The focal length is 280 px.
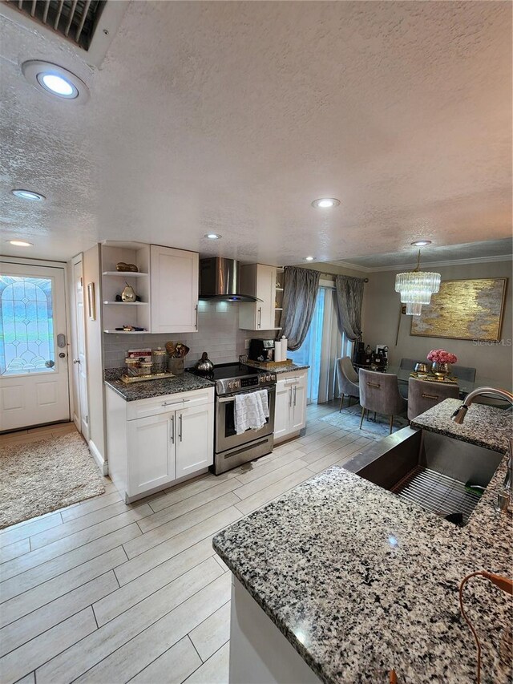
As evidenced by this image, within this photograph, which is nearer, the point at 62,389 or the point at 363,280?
the point at 62,389

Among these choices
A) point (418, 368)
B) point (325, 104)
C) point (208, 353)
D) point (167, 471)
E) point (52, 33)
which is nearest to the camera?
point (52, 33)

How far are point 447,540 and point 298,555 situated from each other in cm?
47

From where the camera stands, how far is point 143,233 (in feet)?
7.49

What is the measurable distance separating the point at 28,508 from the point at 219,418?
5.66 ft

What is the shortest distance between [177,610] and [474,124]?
103 inches

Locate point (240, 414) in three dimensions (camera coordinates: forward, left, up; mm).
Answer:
(3002, 174, -772)

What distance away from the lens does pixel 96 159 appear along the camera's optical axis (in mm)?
1114

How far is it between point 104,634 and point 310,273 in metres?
4.41

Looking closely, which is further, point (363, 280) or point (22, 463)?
point (363, 280)

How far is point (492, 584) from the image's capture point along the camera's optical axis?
75 cm

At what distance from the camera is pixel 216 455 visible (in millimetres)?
2965

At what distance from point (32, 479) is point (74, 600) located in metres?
1.55

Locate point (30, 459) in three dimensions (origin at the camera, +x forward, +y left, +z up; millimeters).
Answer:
(3090, 2466, -1283)

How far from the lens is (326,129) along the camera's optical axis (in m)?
0.90

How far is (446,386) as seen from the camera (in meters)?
3.42

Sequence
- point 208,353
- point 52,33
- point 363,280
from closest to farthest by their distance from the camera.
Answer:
point 52,33 → point 208,353 → point 363,280

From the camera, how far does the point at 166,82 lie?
72cm

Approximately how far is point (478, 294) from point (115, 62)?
17.8ft

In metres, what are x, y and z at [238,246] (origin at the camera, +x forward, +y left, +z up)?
(2.66, 0.17, 0.90)

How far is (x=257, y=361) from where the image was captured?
12.8ft

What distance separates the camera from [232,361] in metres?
3.89
